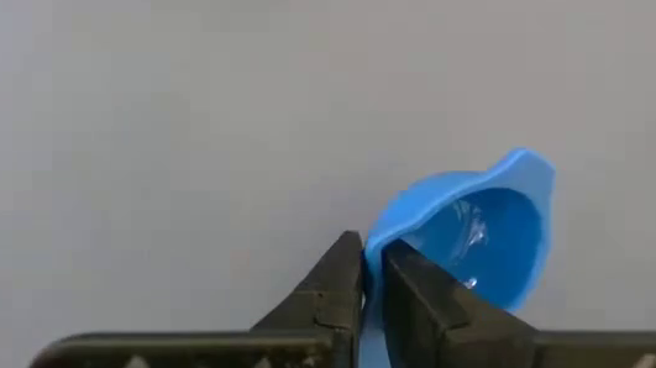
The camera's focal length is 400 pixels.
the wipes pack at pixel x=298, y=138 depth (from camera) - No wipes pack in this image.
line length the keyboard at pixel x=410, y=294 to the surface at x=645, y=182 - No keyboard in view.
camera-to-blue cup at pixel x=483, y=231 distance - 4.8 inches.
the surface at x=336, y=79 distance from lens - 6.2 inches.
